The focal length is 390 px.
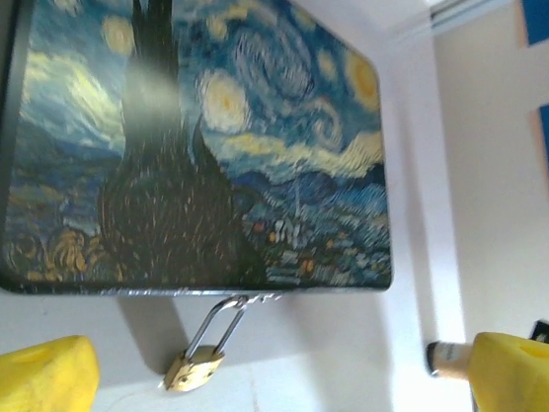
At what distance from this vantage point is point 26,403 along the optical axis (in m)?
0.069

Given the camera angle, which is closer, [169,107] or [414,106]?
[169,107]

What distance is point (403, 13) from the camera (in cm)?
61.1

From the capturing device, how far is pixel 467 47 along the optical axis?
0.731 m

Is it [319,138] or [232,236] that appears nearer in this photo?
[232,236]

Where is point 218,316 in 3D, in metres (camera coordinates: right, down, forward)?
(-0.039, 0.077, 0.269)

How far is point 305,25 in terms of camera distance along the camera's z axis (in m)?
0.246

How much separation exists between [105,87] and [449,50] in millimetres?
776

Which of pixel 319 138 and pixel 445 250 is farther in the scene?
pixel 445 250

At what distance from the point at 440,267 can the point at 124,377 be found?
0.472 m

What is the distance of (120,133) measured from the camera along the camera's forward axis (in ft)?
0.482

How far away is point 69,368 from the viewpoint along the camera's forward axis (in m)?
0.083

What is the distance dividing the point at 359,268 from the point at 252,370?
4.41 inches

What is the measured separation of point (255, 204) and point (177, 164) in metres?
0.046

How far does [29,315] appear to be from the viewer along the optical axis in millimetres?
189

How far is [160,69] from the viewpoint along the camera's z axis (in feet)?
0.539

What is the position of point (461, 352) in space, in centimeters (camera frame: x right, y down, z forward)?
(22.4, 17.5, 46.0)
